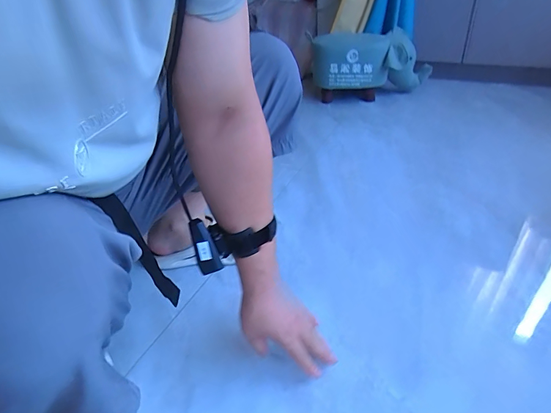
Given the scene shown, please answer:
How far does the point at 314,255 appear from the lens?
2.474 feet

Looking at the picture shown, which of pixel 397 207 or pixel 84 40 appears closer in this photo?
pixel 84 40

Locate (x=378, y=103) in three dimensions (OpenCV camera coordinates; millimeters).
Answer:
(420, -417, 1433)

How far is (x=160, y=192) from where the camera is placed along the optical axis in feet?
1.79

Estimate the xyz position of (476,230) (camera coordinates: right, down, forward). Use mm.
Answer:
(456, 53, 795)

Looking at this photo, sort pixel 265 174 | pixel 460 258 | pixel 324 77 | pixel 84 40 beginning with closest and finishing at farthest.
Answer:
pixel 84 40 → pixel 265 174 → pixel 460 258 → pixel 324 77

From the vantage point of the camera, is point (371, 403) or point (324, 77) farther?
point (324, 77)

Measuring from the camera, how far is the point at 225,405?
53.4 cm

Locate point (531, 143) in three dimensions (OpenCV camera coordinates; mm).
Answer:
(838, -207, 1139)

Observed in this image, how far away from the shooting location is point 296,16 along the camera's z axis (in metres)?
1.71

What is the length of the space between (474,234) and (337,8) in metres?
1.09

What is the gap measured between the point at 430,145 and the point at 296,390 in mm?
949

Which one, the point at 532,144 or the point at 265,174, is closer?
the point at 265,174

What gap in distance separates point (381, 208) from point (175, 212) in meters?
0.49

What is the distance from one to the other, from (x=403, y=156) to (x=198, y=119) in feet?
2.91

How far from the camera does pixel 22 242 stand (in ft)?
0.70

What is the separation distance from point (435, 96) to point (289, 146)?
3.690 feet

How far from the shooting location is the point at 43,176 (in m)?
0.22

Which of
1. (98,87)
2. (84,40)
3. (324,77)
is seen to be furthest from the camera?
(324,77)

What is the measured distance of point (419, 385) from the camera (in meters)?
0.52

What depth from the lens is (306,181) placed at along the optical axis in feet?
3.33

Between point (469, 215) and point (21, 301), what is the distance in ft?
2.85

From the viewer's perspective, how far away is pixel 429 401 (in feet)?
1.65
